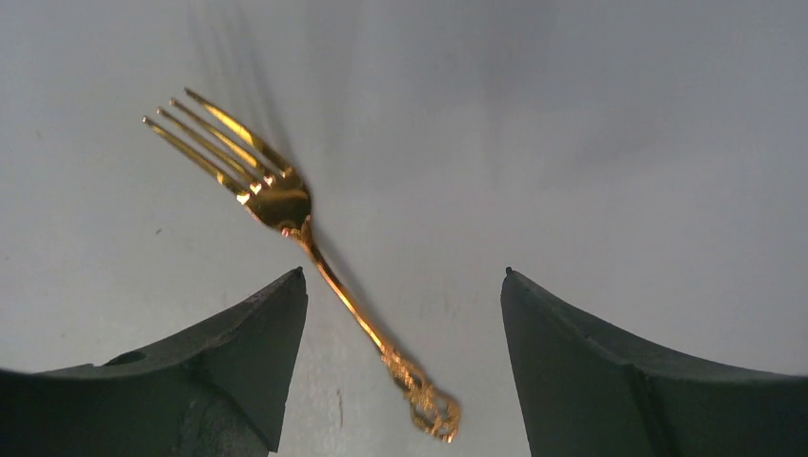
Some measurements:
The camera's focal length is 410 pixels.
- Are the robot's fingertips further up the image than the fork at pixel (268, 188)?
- Nope
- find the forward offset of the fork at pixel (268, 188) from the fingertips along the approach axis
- 1.5 inches
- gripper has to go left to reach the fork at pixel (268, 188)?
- Yep
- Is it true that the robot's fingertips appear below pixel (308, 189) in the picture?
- Yep
